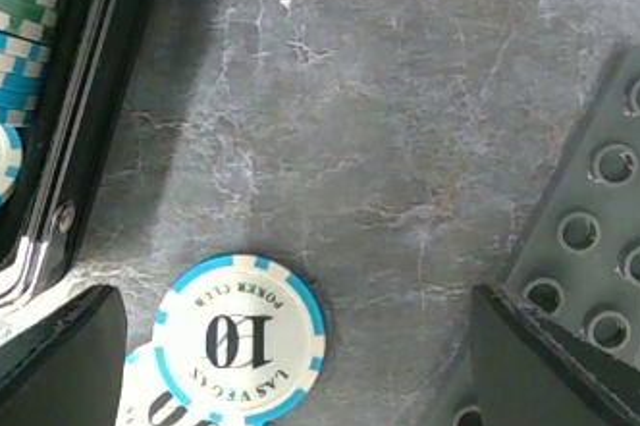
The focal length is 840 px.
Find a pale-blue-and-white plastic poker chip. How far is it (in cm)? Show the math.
Position in the image: (238, 319)
Edges: (155, 338), (326, 338)
Apparent size = 326 - 155 = 171 px
True size: about 4.0 cm
Depth = focal length * true size / apparent size = 840 * 4.0 / 171 = 19.6 cm
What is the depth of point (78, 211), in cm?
17.6
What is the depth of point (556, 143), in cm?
18.8
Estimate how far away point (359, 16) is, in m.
0.188
